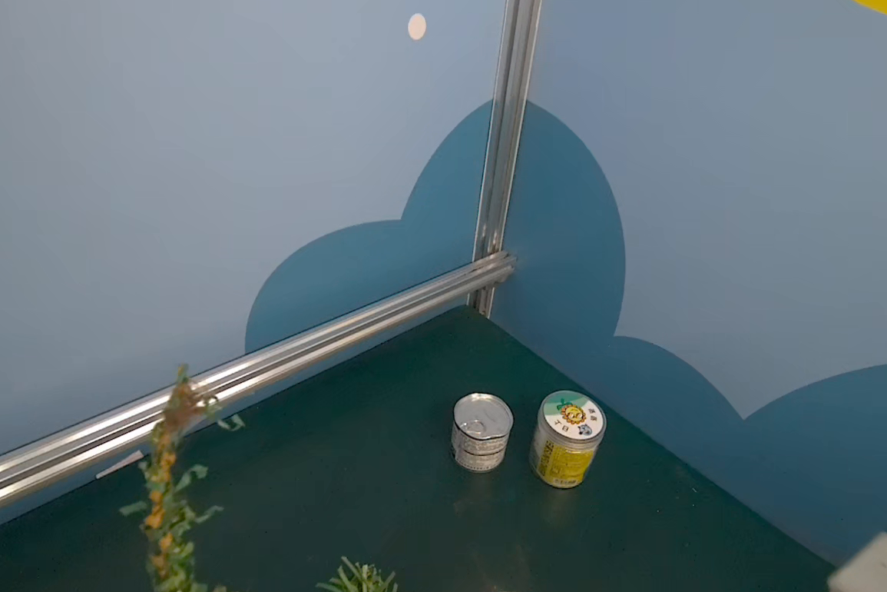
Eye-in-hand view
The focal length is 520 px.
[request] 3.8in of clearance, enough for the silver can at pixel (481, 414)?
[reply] yes
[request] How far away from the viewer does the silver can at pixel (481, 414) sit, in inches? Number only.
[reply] 25.0
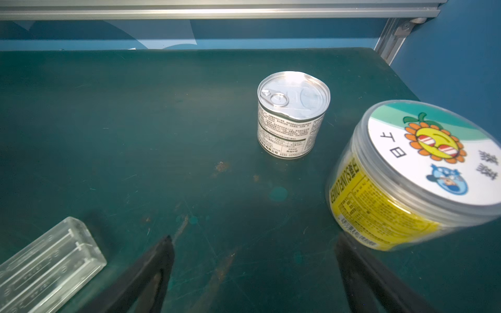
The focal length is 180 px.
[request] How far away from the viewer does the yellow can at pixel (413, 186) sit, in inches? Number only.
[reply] 4.1
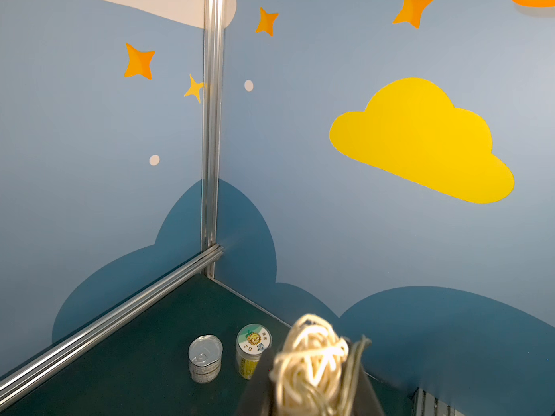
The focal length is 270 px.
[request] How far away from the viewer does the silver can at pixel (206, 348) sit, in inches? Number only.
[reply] 23.9
